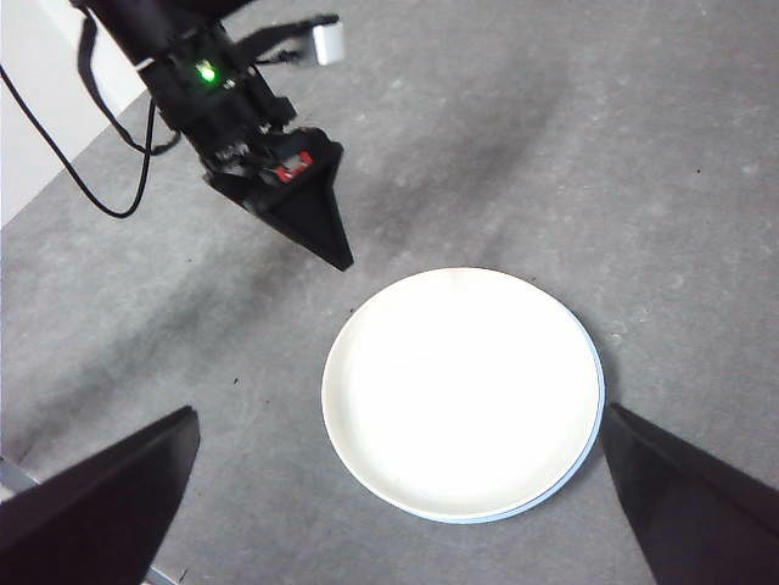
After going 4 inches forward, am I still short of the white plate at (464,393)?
yes

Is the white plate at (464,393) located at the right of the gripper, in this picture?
yes

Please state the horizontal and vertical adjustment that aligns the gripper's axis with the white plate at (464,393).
2.0 inches right; 6.2 inches down

